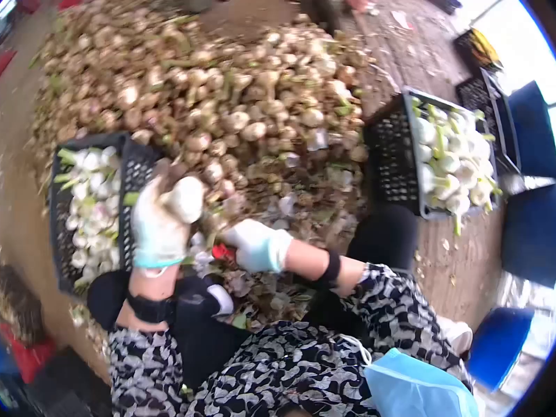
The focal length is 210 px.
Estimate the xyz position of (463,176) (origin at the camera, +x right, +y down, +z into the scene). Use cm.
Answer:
(43.8, -6.7, 35.5)

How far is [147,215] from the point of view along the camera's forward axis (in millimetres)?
219

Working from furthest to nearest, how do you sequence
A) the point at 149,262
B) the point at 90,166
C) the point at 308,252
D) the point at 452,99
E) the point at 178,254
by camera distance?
the point at 452,99
the point at 90,166
the point at 308,252
the point at 178,254
the point at 149,262

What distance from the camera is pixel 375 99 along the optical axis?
60.1 cm

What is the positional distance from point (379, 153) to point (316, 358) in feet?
1.746

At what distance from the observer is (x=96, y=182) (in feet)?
1.307

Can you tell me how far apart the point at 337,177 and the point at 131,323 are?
0.597 meters

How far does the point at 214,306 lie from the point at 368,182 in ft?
1.892

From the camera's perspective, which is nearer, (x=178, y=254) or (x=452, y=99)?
(x=178, y=254)

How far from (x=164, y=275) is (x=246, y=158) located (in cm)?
44.2

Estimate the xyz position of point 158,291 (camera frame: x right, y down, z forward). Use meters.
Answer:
(-0.148, 0.106, 0.224)

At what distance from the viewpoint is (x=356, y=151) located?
1.890ft

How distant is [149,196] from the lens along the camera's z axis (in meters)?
0.229

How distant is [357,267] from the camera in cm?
28.8

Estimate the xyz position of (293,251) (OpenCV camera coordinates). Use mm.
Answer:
(20, 57, 281)

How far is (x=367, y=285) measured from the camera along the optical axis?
26.9 centimetres

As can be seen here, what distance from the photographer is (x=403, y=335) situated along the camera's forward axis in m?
0.195

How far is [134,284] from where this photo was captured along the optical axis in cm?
20.7

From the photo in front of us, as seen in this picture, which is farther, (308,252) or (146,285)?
(308,252)

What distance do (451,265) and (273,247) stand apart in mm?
811

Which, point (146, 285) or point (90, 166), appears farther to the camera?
point (90, 166)

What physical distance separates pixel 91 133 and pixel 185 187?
0.399m

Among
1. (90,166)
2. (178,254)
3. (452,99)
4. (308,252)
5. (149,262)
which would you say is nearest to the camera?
(149,262)
